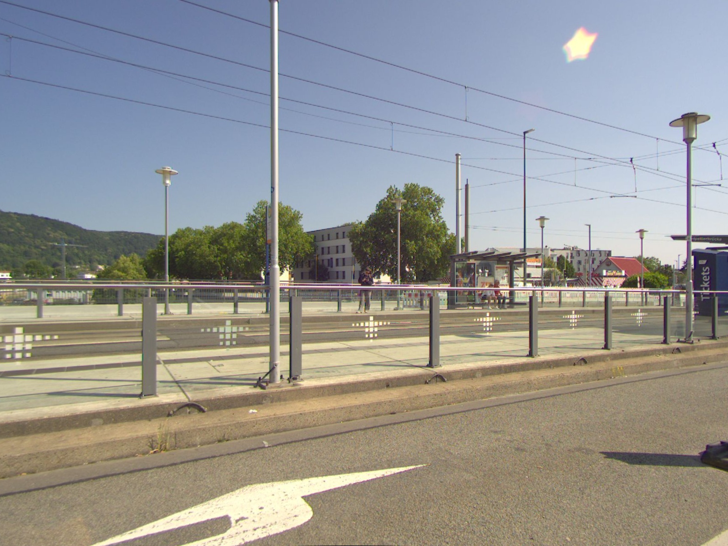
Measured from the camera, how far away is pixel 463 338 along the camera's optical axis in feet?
27.3

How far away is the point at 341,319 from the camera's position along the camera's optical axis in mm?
13941

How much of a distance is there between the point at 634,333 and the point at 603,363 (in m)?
3.63

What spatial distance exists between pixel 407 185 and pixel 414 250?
13282 millimetres

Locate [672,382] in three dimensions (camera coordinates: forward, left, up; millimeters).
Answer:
(6611, -4479, -1527)

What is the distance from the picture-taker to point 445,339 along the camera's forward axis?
8.03m

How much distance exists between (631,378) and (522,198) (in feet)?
92.9

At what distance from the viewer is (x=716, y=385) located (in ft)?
21.6

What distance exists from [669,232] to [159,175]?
14910 mm

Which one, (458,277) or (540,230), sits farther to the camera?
(540,230)

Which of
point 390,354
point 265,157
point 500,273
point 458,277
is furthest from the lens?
point 500,273

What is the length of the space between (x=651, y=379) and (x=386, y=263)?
7300 cm

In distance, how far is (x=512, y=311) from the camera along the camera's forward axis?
1858 cm

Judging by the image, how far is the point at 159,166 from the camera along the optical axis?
46.1 feet

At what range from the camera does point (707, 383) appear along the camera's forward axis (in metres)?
6.59

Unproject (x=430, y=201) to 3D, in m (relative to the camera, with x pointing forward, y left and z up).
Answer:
(79.76, -11.65, 12.16)

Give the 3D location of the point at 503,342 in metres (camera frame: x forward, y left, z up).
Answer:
(8.02, -2.48, -1.19)

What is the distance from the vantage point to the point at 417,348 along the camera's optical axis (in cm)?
712

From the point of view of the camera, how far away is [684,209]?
9.39 m

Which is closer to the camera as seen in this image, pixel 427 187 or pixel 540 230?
pixel 540 230

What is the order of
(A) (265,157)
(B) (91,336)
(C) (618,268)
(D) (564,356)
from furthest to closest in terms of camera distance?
(C) (618,268)
(B) (91,336)
(D) (564,356)
(A) (265,157)

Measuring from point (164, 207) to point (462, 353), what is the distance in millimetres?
11228

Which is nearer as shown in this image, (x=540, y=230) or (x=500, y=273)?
(x=500, y=273)
